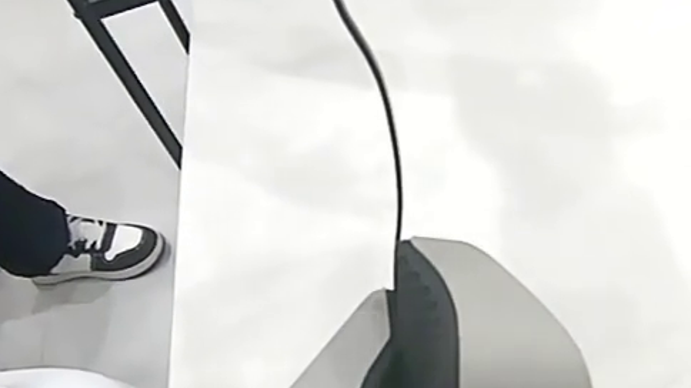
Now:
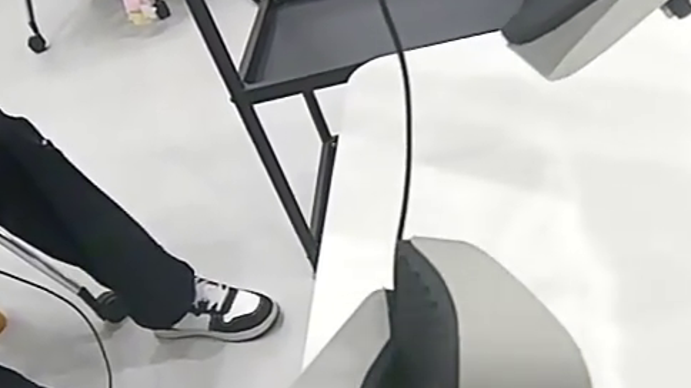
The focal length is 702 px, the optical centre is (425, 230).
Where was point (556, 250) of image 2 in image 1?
[434, 157]
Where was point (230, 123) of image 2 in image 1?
[79, 41]
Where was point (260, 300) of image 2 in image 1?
[143, 233]
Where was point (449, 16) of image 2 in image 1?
out of view
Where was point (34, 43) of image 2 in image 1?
out of view
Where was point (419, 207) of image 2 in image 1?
[285, 124]
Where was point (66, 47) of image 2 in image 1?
out of view
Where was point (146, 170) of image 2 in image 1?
out of view
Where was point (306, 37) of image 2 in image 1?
out of view
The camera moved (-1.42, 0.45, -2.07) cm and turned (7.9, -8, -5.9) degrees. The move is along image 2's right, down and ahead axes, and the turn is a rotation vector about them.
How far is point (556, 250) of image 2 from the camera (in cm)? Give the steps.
Match in image 1: (434, 157)
Lens distortion: small
Corrected for the turn = (434, 157) rotated by (-7.9, 8, 5.9) degrees = (535, 260)
Shift in x = 535 - 556 = -21 px
Pixels from centre = 535 - 425 = 110 px
Depth = (focal length * move right - pixels from centre * move ahead) / shift = (702 * (-1.42) - 110 * (-2.07)) / (-21) = (-996.84 - (-227.7)) / (-21) = -769.14 / (-21) = 36.6 cm
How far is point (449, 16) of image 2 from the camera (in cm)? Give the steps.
Match in image 1: out of view, so can't triangulate
Estimated depth ~ 84.3 cm
